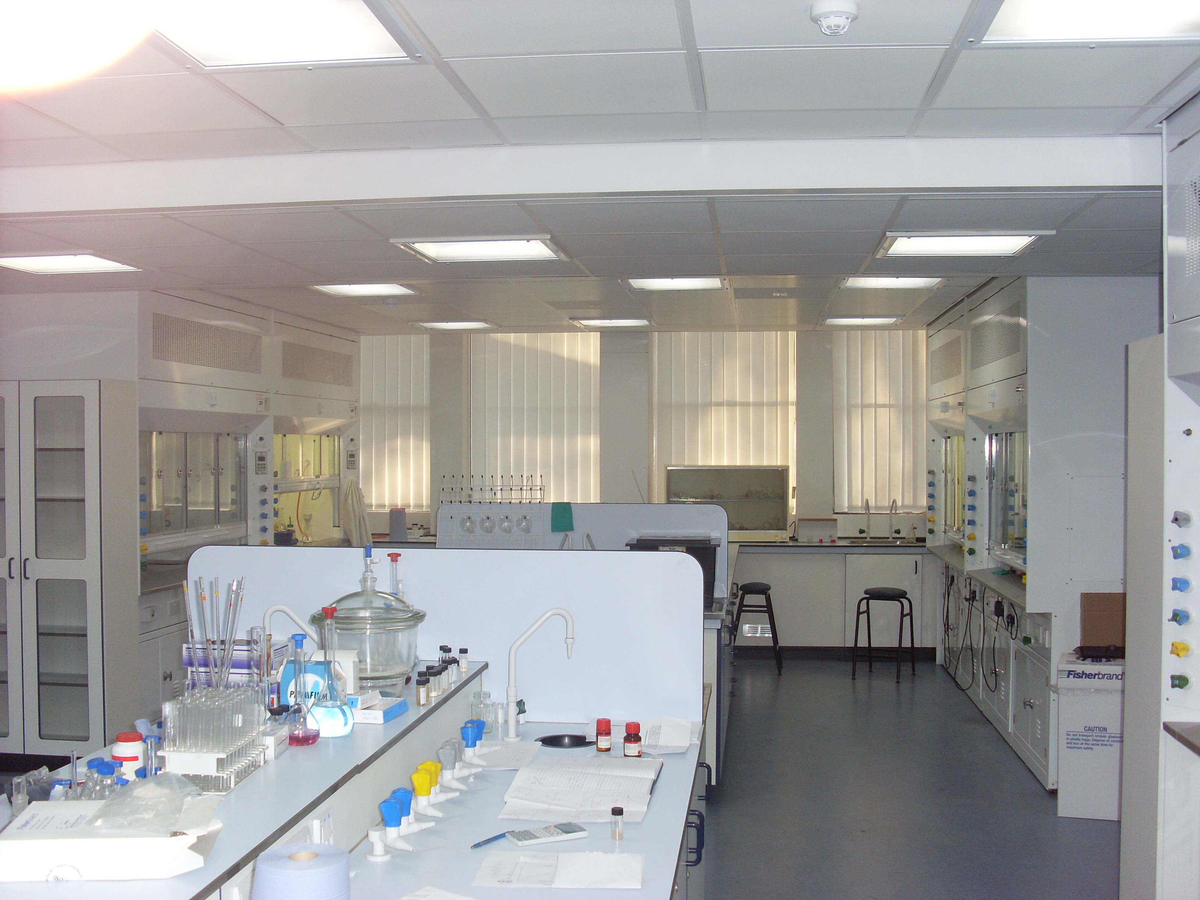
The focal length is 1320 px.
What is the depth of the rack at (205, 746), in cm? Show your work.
Opposite edges: (158, 754), (263, 754)
True size ≈ 19.0 cm
Size in the image = 263 - 158 = 105 px
Distance from the camera = focal length · true size / size in the image = 1320 · 19.0 / 105 = 238.9 cm
